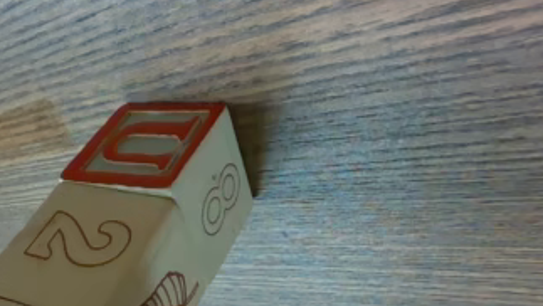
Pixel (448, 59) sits 10cm from the camera.
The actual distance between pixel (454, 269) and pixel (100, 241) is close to 8cm.
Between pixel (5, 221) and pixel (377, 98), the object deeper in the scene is pixel (5, 221).
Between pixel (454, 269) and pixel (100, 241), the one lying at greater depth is pixel (454, 269).
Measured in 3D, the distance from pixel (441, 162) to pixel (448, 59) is 2cm.
